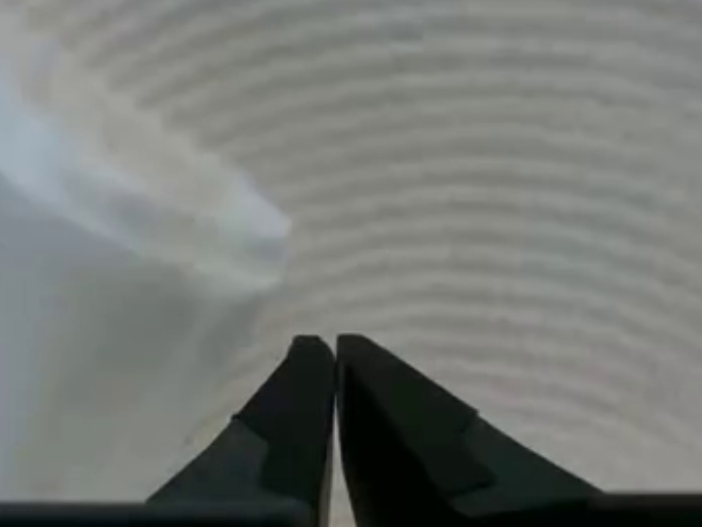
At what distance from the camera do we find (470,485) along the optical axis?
0.062m

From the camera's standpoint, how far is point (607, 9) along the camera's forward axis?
11.6 cm

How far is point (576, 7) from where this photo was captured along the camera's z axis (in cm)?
11.6

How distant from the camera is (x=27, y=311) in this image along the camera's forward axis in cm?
12.6

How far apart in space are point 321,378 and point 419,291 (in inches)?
1.86

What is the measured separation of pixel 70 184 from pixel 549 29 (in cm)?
9.0

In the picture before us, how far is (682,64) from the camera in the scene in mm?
117

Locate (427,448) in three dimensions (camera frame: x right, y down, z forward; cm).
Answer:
(0.8, 1.9, 6.9)

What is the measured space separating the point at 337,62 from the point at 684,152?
0.063m

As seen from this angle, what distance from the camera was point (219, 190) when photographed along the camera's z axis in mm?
121

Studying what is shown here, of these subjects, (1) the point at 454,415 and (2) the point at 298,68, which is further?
(2) the point at 298,68

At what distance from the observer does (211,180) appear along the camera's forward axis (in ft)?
0.397

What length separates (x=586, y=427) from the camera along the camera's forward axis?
5.36 inches

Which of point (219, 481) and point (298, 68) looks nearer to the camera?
point (219, 481)

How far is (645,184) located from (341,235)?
55 millimetres

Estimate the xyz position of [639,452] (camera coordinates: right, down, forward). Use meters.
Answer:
(0.057, 0.037, 0.137)

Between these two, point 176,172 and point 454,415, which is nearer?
point 454,415

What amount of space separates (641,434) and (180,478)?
0.344 feet

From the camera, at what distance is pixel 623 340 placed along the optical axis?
131 mm

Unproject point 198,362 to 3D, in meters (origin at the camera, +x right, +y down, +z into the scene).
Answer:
(-0.031, 0.020, 0.131)

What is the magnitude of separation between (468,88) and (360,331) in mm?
49
